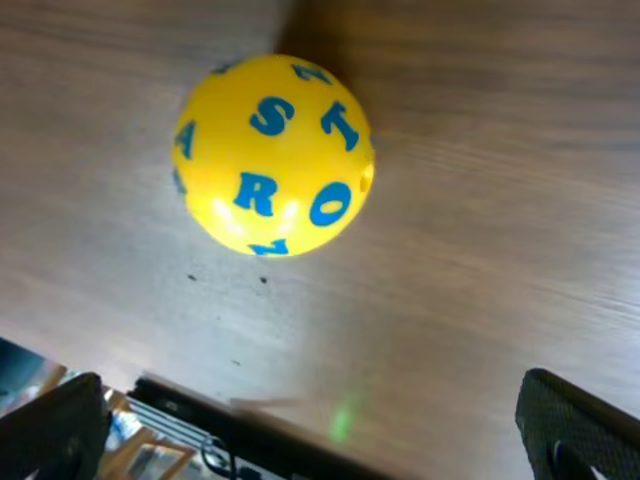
Question: left or right of the gripper, the yellow ball at <272, 146>?
[A] left
[B] right
Answer: A

Question: Please report the up or down distance, in the wrist camera image, between the gripper's pointing line and the yellow ball at <272, 146>.
[A] 4.4 cm up
[B] 4.4 cm down
Answer: A

Question: In the approach direction, what's the distance between the fingertips and the yellow ball at <272, 146>?
[A] 3.1 cm
[B] 2.2 cm
[C] 4.3 cm
Answer: C

